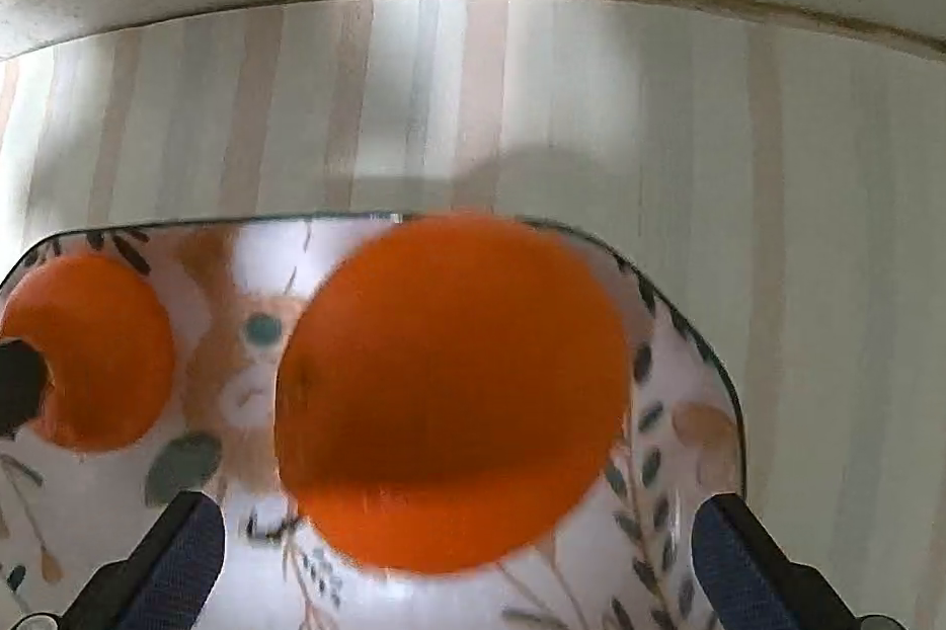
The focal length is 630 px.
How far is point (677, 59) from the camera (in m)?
0.18
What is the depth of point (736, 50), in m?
0.18
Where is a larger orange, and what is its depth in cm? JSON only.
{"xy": [451, 399], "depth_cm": 11.1}
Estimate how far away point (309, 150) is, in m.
0.20
